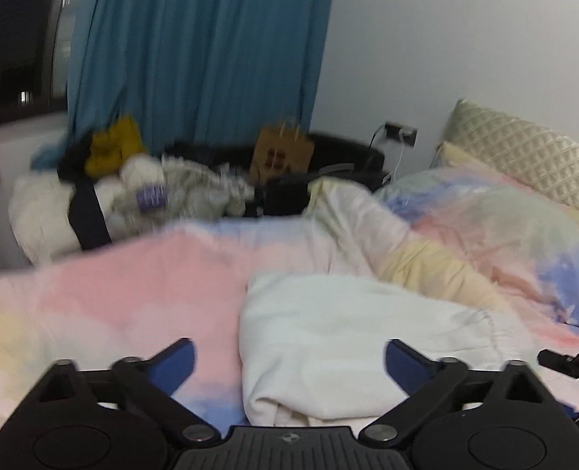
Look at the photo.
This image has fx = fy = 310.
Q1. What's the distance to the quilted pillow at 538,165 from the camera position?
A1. It's 33.7 inches away.

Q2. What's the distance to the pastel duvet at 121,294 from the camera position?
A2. It's 16.3 inches away.

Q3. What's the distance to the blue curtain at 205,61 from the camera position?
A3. It's 56.8 inches away.

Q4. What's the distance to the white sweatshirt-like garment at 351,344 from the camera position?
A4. It's 12.5 inches away.

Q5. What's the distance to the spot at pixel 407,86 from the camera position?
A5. It's 56.6 inches away.

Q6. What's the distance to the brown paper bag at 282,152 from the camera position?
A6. It's 64.6 inches away.

